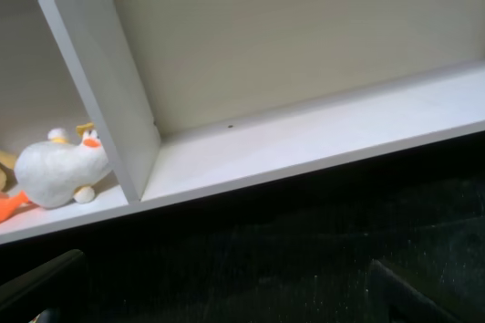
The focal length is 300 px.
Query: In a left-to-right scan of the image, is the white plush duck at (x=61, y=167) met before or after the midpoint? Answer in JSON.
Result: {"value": "before"}
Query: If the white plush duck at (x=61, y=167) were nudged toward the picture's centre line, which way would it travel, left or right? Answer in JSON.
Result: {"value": "right"}
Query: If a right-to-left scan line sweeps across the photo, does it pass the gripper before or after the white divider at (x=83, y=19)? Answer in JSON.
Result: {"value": "before"}
